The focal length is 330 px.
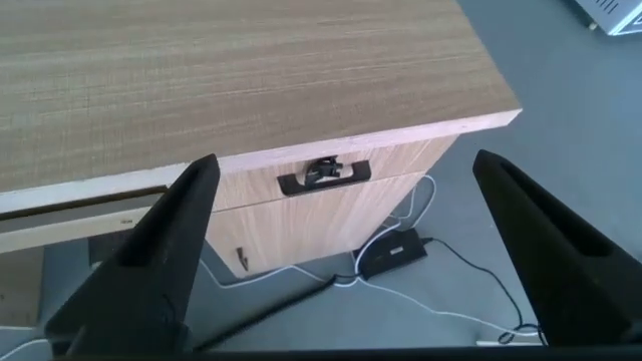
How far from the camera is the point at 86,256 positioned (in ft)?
2.890

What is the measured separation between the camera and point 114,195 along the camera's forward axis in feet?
1.066

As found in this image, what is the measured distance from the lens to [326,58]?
13.77 inches

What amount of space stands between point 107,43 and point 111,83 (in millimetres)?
52

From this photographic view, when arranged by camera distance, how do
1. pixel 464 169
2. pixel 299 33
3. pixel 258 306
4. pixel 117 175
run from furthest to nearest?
pixel 464 169, pixel 258 306, pixel 299 33, pixel 117 175

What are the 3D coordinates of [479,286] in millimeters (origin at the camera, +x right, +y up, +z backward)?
(503, -333, -1028)

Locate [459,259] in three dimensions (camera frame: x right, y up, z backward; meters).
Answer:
(0.454, -0.255, -1.061)

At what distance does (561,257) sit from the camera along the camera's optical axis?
3.14 inches

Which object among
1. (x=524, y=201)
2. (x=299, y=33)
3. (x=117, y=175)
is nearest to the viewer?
(x=524, y=201)

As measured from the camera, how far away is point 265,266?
85.1 cm

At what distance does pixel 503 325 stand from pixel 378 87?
96.9 centimetres

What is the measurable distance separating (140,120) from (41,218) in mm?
150

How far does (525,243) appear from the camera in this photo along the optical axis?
0.311 ft

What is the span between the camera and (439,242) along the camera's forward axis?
1.080 m

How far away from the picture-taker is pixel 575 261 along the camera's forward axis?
2.99 inches

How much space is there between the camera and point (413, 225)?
1.101 meters

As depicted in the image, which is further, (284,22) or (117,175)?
(284,22)

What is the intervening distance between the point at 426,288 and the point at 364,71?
844 millimetres

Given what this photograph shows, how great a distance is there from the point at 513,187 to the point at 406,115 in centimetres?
23.7

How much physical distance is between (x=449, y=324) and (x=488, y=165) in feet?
3.310

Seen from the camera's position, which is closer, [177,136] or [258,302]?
[177,136]

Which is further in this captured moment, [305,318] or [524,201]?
[305,318]

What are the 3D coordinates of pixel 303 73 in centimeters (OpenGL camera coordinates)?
(-1.7, 11.0, -33.6)
